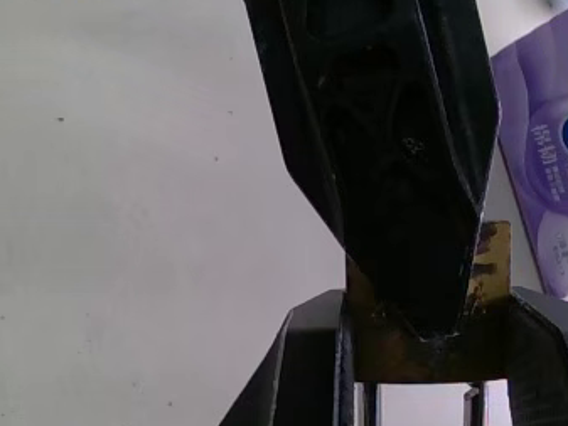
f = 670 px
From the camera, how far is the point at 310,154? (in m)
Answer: 0.083
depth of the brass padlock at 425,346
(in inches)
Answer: 3.7
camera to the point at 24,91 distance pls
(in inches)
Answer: 7.2
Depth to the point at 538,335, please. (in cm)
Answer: 7.8
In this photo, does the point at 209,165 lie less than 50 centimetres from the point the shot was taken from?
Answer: Yes
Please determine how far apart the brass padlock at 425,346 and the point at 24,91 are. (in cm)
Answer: 13.6
